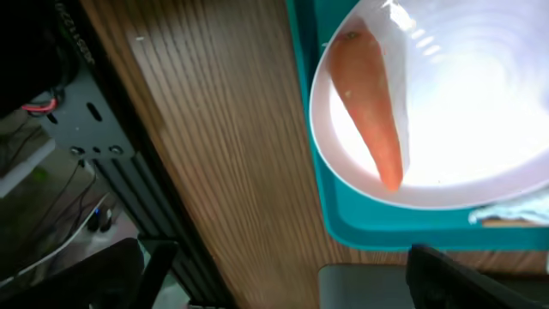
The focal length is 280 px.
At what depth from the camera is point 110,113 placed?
20.5 cm

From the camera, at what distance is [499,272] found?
31.5 centimetres

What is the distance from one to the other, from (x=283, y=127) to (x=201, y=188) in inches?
4.60

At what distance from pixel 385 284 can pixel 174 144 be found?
0.28m

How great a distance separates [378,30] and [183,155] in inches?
7.47

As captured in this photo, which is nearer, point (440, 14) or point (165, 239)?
point (440, 14)

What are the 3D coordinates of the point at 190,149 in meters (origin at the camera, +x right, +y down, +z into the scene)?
(-0.077, -0.005, 0.252)

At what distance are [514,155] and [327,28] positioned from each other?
168 millimetres

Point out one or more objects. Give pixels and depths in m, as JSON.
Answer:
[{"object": "carrot", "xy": [369, 103], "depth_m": 0.161}]

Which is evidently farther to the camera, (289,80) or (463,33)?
(289,80)

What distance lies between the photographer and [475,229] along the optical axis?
0.872 ft

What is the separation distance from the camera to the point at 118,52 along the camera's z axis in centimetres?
20.0

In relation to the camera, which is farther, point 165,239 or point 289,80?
point 165,239

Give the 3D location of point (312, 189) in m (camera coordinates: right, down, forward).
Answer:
(0.035, 0.032, 0.266)

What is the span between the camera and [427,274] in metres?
0.08

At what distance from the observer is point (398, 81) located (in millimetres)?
182

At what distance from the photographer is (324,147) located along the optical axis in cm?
20.4

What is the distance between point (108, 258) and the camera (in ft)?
0.25
